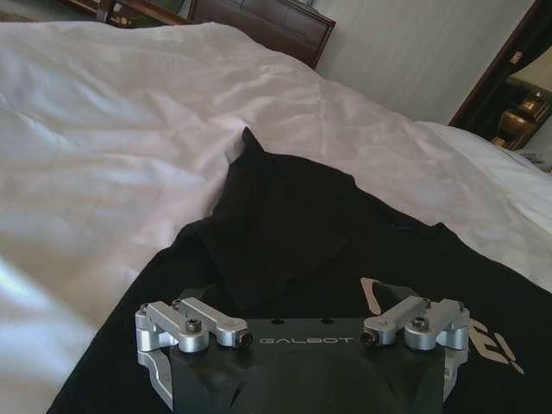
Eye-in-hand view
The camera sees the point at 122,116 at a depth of 40 centimetres.
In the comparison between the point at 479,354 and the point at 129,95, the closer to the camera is the point at 479,354.
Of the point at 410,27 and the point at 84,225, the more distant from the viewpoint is the point at 410,27.
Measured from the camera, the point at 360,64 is 320 centimetres away.
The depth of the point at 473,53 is 310 centimetres.
